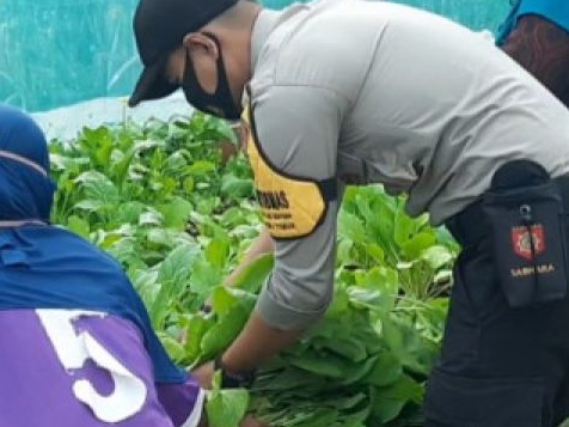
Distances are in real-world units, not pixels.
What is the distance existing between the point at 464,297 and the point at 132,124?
4535 mm

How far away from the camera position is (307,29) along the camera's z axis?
263cm

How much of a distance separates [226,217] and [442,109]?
2.36 m

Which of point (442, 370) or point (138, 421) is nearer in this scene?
point (138, 421)

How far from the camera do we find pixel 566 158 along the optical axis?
8.94ft

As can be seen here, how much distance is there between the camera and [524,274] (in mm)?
2601

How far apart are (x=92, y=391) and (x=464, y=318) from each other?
0.83m

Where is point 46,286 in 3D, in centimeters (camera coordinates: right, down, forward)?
(-37, 11, 225)

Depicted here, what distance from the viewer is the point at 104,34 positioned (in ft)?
24.0

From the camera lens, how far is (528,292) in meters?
2.59

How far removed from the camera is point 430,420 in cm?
274

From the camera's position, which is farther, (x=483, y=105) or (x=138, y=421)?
(x=483, y=105)

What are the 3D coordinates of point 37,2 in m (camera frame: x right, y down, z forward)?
(-1.17, -1.00, 6.97)

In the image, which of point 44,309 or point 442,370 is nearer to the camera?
point 44,309

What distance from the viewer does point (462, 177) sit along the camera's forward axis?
271cm

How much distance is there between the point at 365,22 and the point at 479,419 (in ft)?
2.47

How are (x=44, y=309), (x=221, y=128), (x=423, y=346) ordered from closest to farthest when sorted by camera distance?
(x=44, y=309) < (x=423, y=346) < (x=221, y=128)

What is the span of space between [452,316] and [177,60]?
0.71 meters

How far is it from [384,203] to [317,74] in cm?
184

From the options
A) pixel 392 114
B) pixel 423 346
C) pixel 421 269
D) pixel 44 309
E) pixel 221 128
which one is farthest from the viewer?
pixel 221 128

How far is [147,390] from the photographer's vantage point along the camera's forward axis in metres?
2.30

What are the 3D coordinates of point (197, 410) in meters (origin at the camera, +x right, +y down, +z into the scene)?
(-0.16, 0.35, 2.59)

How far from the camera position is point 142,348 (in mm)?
2373
